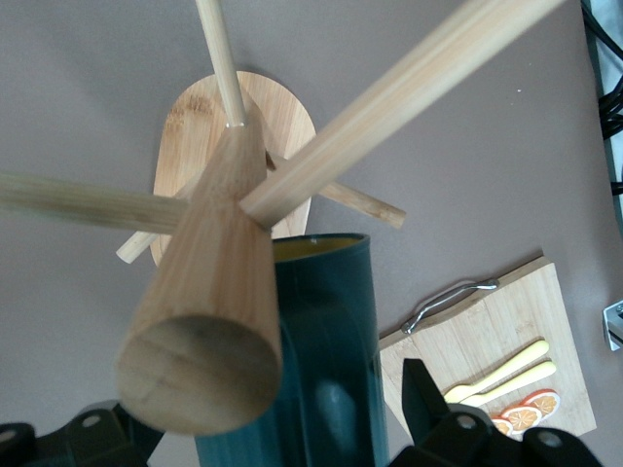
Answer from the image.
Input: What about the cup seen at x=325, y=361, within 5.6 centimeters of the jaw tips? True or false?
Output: false
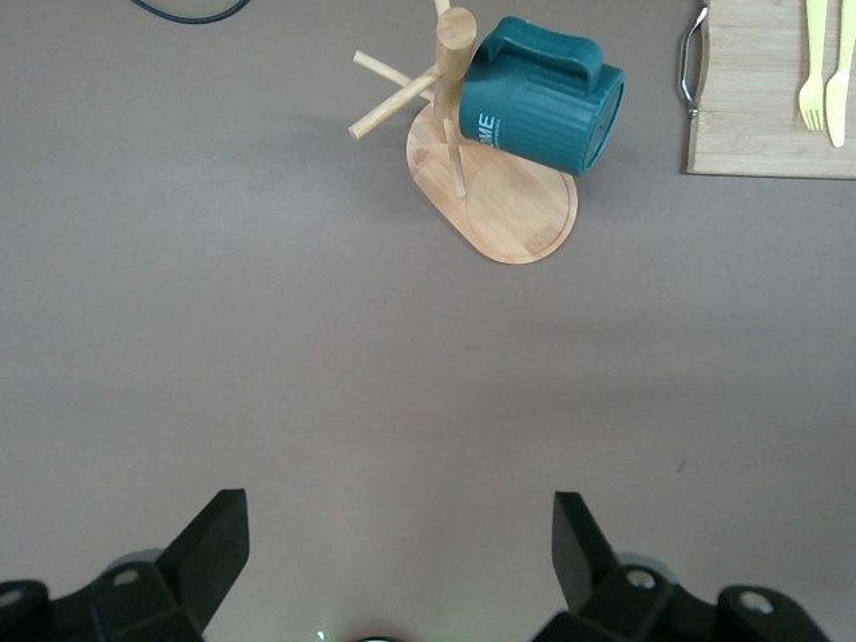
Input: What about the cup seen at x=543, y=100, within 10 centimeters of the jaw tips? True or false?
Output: false
